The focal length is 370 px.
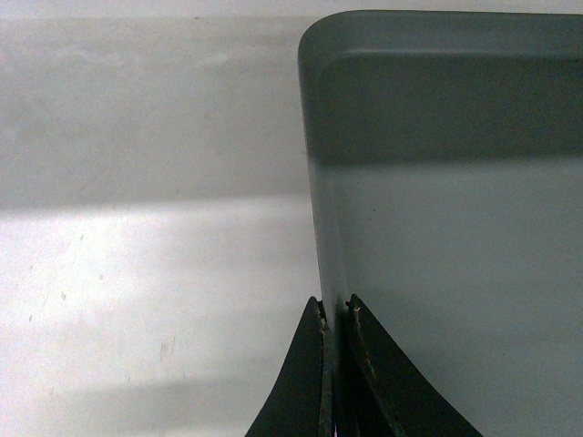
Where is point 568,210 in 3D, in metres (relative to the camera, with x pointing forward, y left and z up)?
(0.131, -0.097, 0.005)

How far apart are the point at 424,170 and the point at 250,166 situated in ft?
0.448

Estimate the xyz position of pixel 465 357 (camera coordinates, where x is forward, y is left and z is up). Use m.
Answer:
(0.102, -0.047, -0.037)

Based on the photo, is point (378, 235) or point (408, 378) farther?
point (378, 235)

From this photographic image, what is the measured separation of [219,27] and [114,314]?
10.90 inches

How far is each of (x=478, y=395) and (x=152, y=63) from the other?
1.072 ft

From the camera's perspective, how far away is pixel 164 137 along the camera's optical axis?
25.9cm

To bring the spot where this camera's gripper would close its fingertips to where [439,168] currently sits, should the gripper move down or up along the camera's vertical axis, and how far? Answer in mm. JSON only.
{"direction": "up", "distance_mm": 44}

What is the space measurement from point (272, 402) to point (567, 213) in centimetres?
12.5

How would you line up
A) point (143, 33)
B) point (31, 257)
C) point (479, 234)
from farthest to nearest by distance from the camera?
1. point (143, 33)
2. point (31, 257)
3. point (479, 234)

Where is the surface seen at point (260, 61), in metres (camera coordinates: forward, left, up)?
(0.312, 0.032, 0.140)

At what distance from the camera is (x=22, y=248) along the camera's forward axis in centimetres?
20.8

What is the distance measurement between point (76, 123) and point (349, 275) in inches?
9.78

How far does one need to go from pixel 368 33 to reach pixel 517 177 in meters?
0.092

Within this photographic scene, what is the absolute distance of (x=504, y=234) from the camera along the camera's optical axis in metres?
0.124

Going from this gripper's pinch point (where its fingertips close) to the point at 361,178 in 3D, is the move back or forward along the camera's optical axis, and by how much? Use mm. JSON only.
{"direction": "forward", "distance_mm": 34}

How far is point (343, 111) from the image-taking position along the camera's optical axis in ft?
0.505

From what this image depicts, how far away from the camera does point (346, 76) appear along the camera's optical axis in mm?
166

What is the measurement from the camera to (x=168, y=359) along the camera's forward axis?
174 millimetres

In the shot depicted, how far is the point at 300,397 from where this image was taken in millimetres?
65

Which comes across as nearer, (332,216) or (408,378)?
(408,378)

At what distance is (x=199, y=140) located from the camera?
25.9 centimetres

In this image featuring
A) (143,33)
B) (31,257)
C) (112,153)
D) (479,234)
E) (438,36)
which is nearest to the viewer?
(479,234)

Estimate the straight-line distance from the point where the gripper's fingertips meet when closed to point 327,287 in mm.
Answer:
10

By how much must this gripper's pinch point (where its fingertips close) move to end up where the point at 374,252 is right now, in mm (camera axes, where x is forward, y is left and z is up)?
(17, -16, 14)

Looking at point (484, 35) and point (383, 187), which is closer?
point (383, 187)

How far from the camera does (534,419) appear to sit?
0.097 m
